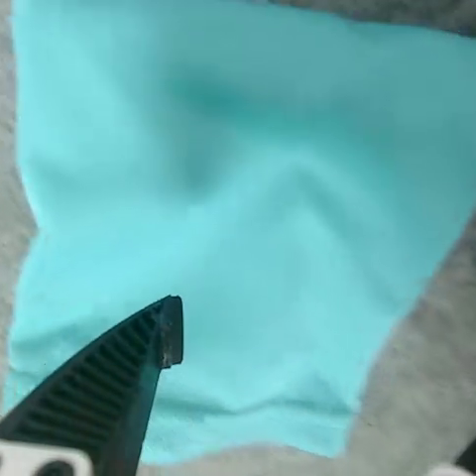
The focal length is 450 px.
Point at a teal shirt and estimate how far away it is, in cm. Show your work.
Position in the image: (234, 197)
Endpoints: (37, 228), (457, 239)
Size in pixels = √((457 − 37)² + (239 − 228)²) = 420 px
True size ≈ 16.6 cm
Distance from the camera = focal length × true size / size in pixels = 450 × 16.6 / 420 = 17.8 cm
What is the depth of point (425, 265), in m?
0.175
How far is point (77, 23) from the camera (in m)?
0.157
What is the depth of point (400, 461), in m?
0.209
